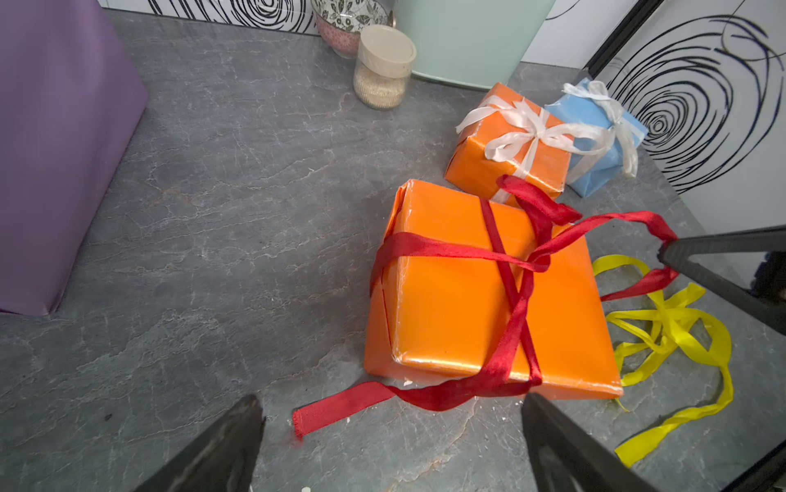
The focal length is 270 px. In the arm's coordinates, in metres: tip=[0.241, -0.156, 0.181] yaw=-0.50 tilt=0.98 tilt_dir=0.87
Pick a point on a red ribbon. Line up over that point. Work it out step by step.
Red ribbon: at (447, 250)
Going straight down, the gripper lands at: (334, 403)
Error right in the image ≈ 0.061 m
Error up in the image ≈ 0.093 m
Image right, in the arm's axes = (cos(yaw), sin(yaw)) = (cos(-0.50), sin(-0.50)) = (0.878, -0.479)
Image up, in the arm's axes = (-sin(yaw), cos(yaw)) = (0.479, 0.878)
Move = error right * image right + error up * image up = 0.061 * (0.878, -0.479) + 0.093 * (0.479, 0.878) = (0.098, 0.052) m
New position = tip + move = (0.241, -0.156) + (0.098, 0.052) = (0.339, -0.104) m
Distance to move = sqrt(0.098^2 + 0.052^2) = 0.111 m
Lined up to begin with (within 0.02 m)? 0.111 >= 0.02, so no
